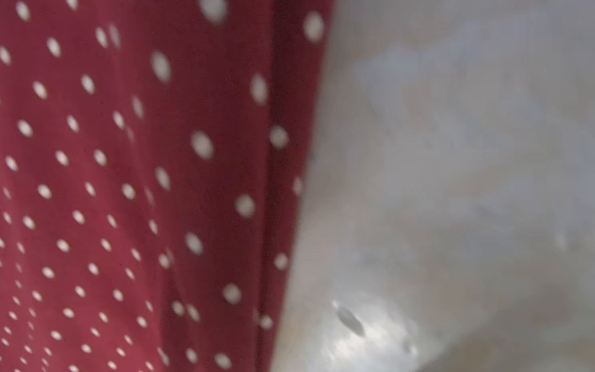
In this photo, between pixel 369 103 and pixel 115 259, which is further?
pixel 115 259

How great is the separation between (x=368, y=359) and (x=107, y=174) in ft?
0.28

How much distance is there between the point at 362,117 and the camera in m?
0.07

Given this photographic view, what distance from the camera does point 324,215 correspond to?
0.08m

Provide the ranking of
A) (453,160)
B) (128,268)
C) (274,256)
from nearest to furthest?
(453,160), (274,256), (128,268)

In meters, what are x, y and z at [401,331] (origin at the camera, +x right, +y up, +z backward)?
(0.024, -0.032, -0.079)

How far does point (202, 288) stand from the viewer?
8.1cm

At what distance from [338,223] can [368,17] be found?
0.121ft

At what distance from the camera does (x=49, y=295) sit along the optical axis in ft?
0.38

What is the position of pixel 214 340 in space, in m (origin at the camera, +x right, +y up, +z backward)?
(-0.023, -0.040, -0.088)

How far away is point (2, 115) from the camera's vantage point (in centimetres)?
9.6

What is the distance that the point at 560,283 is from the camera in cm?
6.4

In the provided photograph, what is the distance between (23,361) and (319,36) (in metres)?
0.19

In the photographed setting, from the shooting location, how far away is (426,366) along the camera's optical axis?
0.08 m

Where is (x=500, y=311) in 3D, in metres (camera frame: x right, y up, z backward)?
(0.040, -0.023, -0.069)

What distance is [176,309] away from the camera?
9.7 centimetres

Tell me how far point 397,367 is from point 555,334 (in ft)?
0.11

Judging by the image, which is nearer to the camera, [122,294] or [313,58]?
[313,58]

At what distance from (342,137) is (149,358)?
0.333 ft

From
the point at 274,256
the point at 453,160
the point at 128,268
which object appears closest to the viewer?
the point at 453,160

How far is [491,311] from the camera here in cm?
7.0

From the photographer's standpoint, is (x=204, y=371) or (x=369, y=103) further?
(x=204, y=371)
